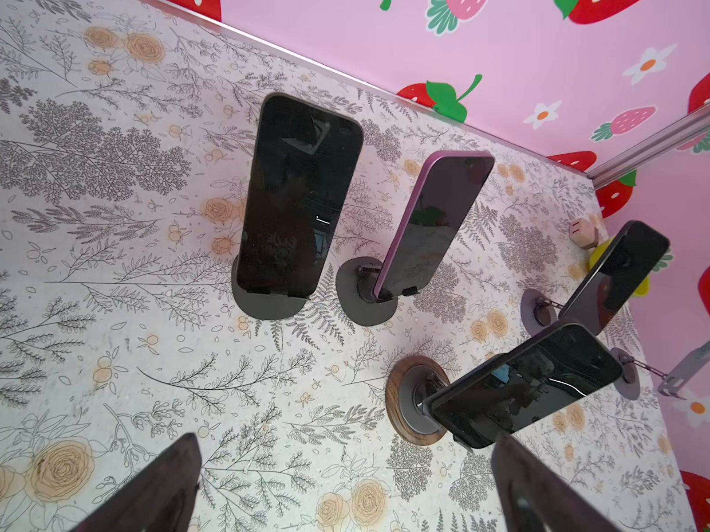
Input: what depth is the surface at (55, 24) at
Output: 31.9 centimetres
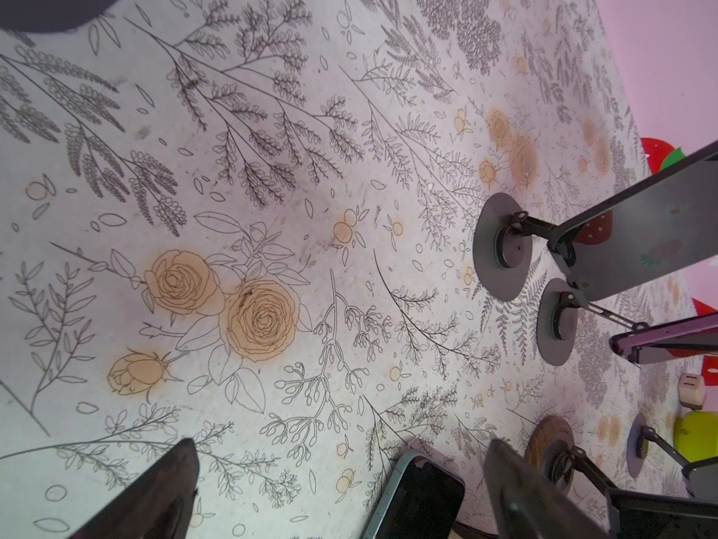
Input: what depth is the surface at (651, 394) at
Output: 49.2 centimetres
